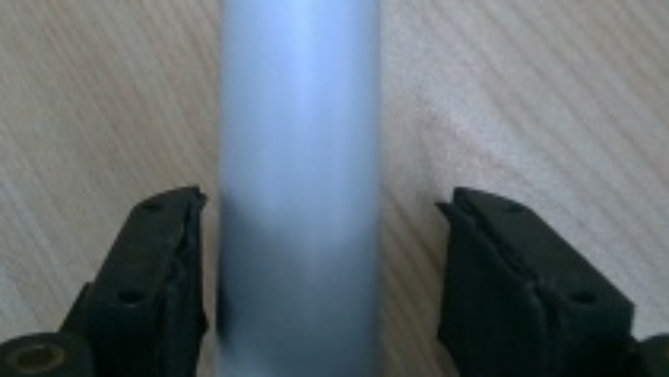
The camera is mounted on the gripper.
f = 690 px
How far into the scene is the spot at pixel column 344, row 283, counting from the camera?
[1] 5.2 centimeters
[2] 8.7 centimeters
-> [2]
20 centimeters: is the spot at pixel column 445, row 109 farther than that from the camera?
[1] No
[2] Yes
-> [1]
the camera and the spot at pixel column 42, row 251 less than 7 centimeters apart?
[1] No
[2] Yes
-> [1]
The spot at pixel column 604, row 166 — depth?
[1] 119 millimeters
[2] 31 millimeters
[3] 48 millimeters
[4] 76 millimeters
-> [1]
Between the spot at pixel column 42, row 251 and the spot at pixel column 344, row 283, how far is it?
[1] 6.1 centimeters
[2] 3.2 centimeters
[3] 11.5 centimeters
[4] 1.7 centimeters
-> [1]
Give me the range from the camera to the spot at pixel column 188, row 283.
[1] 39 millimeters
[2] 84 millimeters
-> [2]
